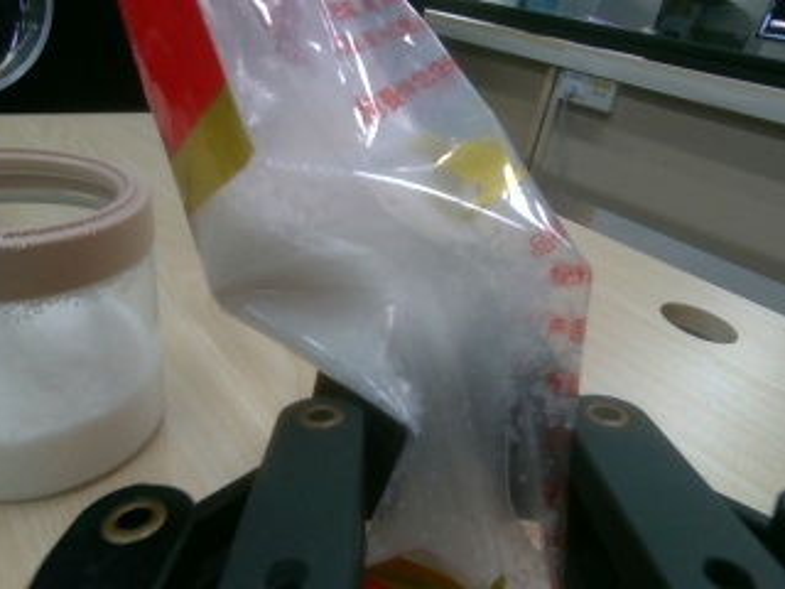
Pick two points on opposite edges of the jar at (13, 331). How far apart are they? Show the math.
True size ≈ 11.4 cm
Endpoints: (13, 150), (13, 499)
Apparent size = 499 − 150 = 349 px
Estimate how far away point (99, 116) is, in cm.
54.6
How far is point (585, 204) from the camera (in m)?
1.574
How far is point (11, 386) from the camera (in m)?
0.152
